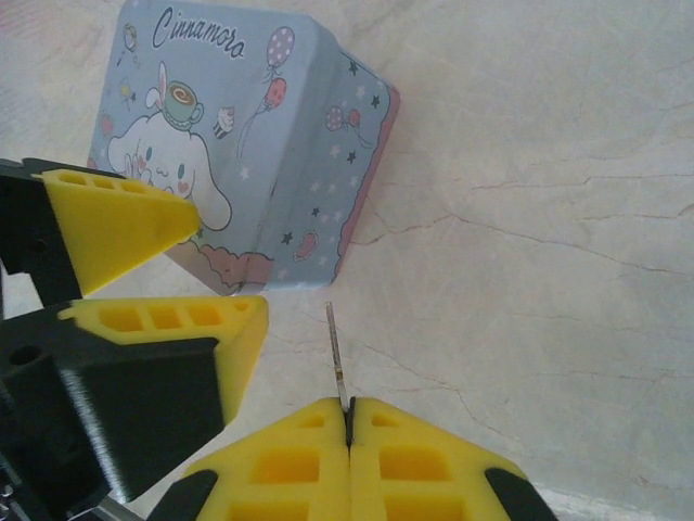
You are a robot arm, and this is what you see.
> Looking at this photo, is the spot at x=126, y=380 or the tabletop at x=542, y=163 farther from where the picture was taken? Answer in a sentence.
Between the spot at x=126, y=380 and the tabletop at x=542, y=163, the one lying at greater depth is the tabletop at x=542, y=163.
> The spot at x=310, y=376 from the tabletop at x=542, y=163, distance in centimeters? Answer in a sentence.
The actual distance between the spot at x=310, y=376 and the tabletop at x=542, y=163 is close to 17.5cm.
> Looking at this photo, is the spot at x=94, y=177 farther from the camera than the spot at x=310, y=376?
no
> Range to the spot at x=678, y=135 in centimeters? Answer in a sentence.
In camera coordinates, the spot at x=678, y=135 has a depth of 16.2cm.
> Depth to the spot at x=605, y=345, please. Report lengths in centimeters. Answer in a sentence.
From the lens, the spot at x=605, y=345 is about 17.4cm away.
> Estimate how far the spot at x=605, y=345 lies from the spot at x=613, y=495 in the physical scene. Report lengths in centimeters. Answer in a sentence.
The distance from the spot at x=613, y=495 to the spot at x=605, y=345 is 6.0cm.
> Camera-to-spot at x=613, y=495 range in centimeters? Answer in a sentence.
In camera coordinates, the spot at x=613, y=495 has a depth of 17.1cm.
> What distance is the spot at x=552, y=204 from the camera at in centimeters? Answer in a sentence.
Relative to the camera, the spot at x=552, y=204 sits at a depth of 18.7cm.
